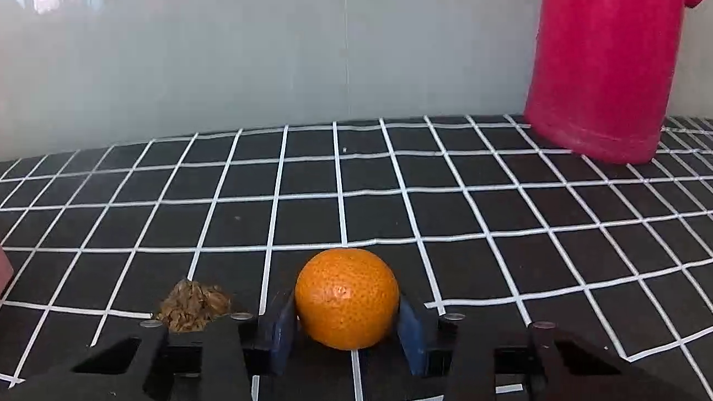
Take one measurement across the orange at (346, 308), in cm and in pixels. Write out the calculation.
Physical size ≈ 3.5 cm
Endpoints: (346, 248), (346, 349)
Size in pixels = 349 - 248 = 101 px
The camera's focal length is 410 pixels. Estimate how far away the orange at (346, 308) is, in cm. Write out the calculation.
Depth = focal length × physical size / size in pixels = 410 × 3.5 / 101 = 14.2 cm
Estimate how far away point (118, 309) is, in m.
0.17
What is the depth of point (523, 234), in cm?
21.7
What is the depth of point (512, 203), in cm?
24.2
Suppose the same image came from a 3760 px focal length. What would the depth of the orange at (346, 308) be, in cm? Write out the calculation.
Depth = focal length × physical size / size in pixels = 3760 × 3.5 / 101 = 130.3 cm
